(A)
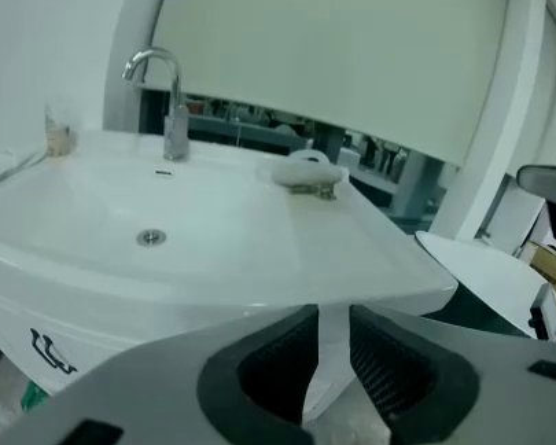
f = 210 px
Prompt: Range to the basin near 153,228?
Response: 18.7 inches.

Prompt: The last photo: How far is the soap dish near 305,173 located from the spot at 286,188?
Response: 2.4 inches.

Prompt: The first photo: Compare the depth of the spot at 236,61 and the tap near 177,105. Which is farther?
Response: The spot at 236,61.

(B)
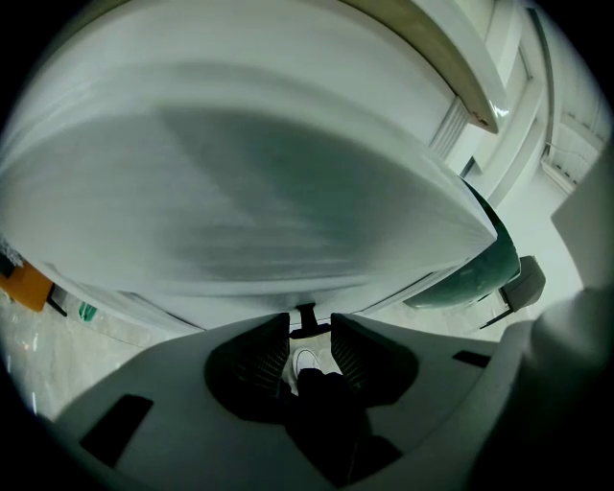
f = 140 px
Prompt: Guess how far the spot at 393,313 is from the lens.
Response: 32.8 inches.

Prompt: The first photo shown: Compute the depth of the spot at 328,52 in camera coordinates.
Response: 22.9 inches.

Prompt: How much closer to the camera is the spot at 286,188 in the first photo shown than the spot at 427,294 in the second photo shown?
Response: 7.4 inches.

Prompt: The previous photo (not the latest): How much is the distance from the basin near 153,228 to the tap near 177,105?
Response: 11.4 inches.

